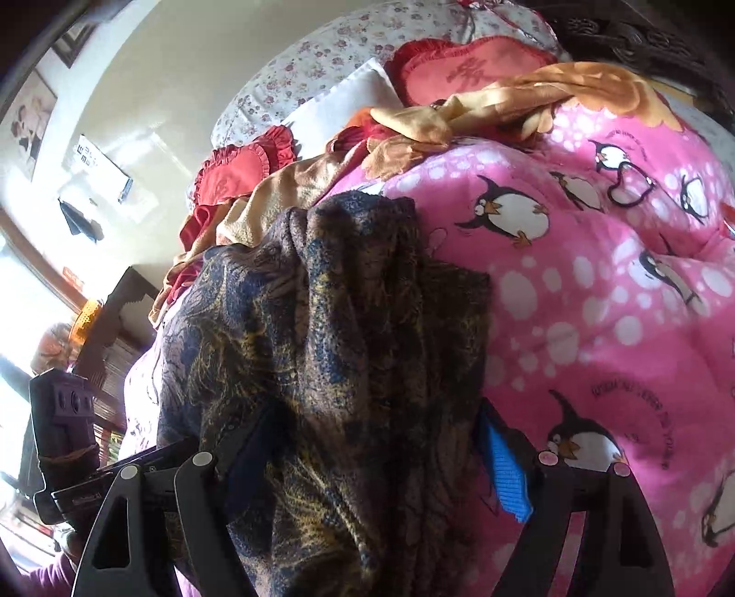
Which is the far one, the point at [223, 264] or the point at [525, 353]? the point at [223, 264]
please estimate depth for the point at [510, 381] 120 millimetres
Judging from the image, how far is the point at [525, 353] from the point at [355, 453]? 91 millimetres
